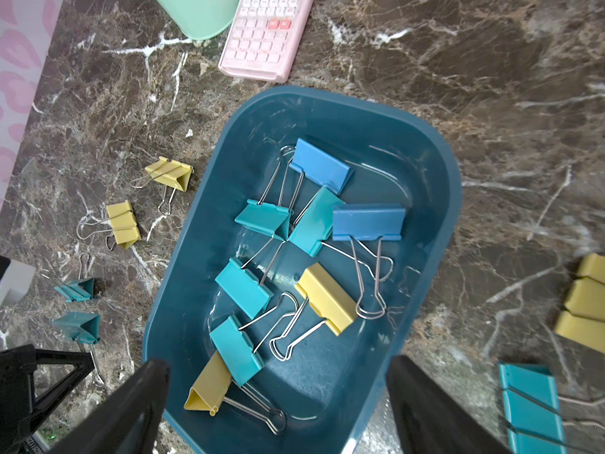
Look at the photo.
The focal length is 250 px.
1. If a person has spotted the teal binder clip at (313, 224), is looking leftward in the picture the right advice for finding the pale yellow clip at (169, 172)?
yes
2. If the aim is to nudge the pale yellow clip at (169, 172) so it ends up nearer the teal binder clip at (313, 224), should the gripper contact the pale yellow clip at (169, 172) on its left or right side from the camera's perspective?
left
